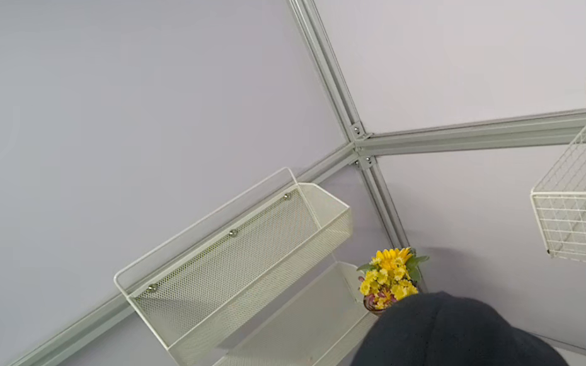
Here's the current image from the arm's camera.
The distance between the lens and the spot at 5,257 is 64.2 centimetres.
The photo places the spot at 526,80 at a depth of 51.3 centimetres.
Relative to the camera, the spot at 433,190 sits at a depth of 77.0 centimetres.
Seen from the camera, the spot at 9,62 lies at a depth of 65.0 centimetres.
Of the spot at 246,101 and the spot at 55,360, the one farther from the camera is the spot at 246,101.
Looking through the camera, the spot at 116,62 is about 70.4 centimetres away.
